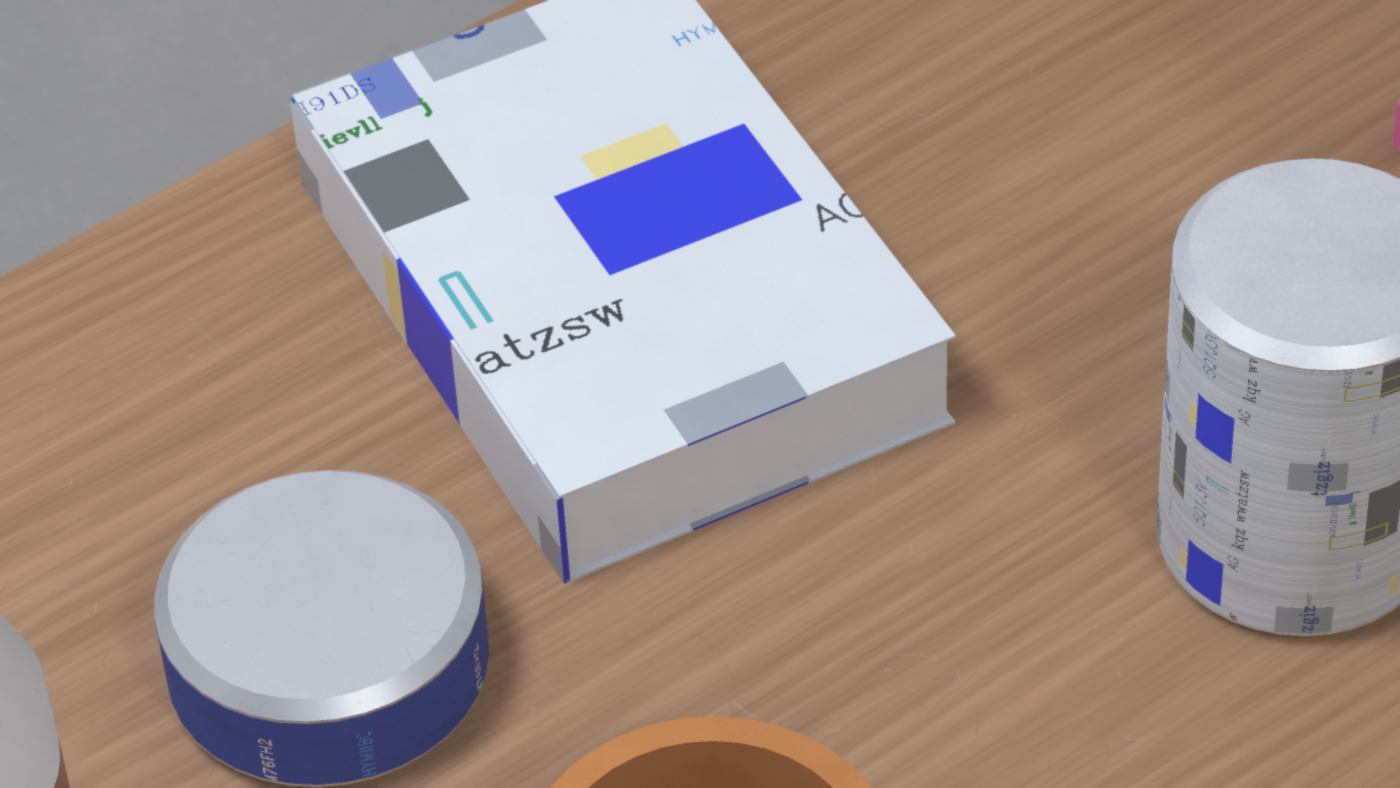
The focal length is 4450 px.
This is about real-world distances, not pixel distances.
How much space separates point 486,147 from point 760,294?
0.098m

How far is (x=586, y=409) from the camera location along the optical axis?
46.75 inches

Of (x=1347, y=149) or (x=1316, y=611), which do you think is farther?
(x=1347, y=149)

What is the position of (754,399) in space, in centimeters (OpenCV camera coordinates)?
(1.5, 0.1, 118.8)

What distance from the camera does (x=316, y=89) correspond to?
127.6 cm

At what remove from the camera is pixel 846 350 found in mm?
1198

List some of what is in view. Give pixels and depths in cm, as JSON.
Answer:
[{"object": "can", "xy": [322, 628], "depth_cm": 113.9}]

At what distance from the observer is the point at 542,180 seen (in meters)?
1.247

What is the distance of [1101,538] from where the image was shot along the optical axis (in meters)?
1.196

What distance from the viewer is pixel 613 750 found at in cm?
109.2

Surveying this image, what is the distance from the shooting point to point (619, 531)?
46.92 inches

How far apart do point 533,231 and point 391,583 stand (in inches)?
5.16

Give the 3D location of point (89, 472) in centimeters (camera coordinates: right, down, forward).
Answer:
(-16.8, 2.2, 122.6)

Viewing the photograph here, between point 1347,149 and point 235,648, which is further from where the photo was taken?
point 1347,149

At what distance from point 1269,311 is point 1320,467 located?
0.045m

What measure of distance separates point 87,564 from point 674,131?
206mm

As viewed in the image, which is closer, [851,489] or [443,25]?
[851,489]

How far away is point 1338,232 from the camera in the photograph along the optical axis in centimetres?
111.7
